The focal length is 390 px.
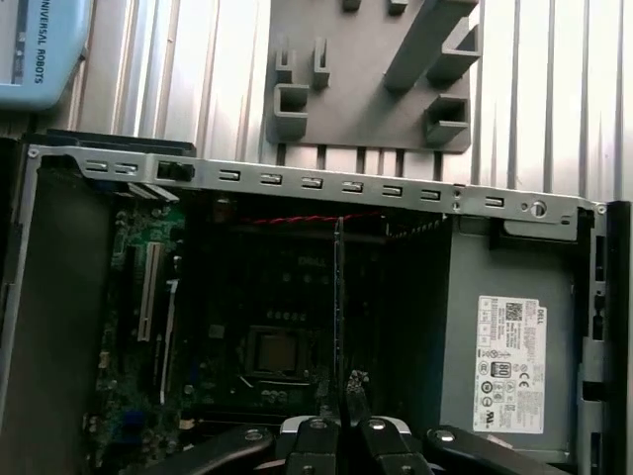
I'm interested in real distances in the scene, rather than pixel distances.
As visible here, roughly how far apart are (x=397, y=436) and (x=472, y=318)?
142 mm

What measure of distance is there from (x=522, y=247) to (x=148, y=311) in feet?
0.957

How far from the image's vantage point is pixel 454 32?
39.9 centimetres

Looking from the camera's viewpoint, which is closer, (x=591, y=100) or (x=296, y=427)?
(x=296, y=427)

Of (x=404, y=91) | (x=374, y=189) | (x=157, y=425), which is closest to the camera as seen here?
(x=374, y=189)

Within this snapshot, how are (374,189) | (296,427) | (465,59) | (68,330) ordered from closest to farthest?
1. (296,427)
2. (374,189)
3. (68,330)
4. (465,59)

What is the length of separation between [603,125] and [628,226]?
0.845ft

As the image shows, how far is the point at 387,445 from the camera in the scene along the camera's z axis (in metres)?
0.101

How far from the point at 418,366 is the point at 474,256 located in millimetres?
87

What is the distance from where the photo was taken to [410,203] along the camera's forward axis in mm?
217

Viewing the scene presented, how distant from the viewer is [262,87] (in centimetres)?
38.7

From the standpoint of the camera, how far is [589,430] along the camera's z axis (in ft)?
0.720

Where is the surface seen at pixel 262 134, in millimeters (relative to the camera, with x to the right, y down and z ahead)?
(-52, -107, 384)

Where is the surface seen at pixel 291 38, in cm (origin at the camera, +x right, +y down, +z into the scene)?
(-2.4, -20.4, 38.8)

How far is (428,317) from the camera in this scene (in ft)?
0.845

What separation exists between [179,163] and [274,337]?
0.646 feet

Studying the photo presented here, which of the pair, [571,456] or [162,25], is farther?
[162,25]

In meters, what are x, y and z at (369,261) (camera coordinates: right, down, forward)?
(0.051, 0.018, 0.371)

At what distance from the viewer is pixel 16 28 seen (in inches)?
13.41

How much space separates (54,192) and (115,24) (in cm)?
24.0

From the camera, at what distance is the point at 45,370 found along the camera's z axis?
248 millimetres

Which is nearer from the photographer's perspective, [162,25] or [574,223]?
[574,223]

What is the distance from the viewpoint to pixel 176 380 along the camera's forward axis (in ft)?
1.141
